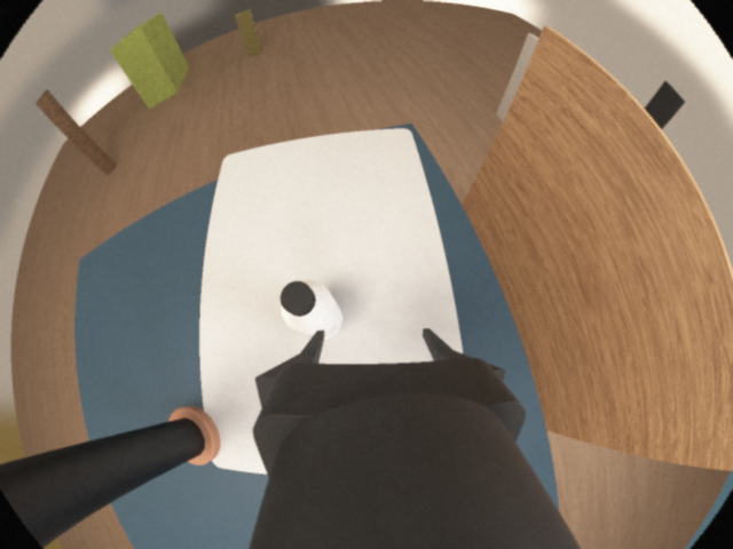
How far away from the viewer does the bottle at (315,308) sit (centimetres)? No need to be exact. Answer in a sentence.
It's about 24cm away.
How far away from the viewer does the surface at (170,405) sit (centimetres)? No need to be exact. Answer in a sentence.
It's about 30cm away.
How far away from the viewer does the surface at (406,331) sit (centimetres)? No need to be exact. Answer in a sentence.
It's about 33cm away.
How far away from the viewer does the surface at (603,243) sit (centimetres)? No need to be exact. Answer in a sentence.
It's about 35cm away.
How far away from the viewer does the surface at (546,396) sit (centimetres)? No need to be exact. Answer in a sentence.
It's about 62cm away.
